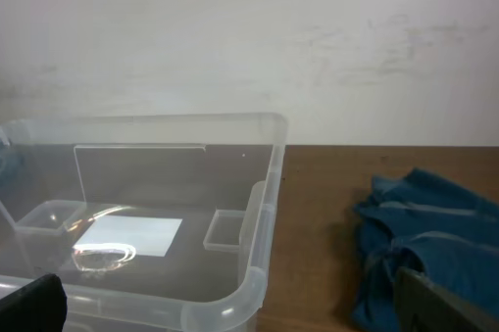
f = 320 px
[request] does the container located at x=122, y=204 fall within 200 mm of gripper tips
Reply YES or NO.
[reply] NO
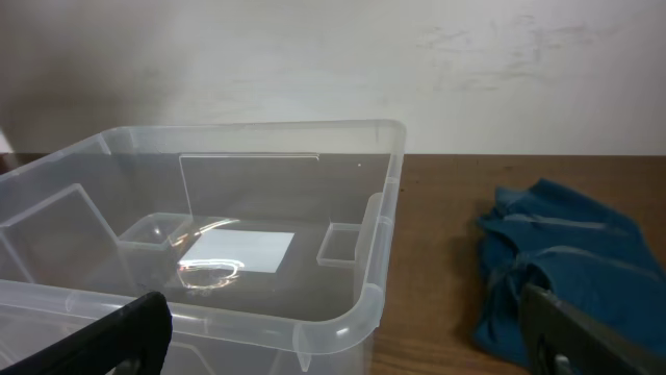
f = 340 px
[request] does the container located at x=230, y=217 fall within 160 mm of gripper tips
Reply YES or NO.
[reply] NO
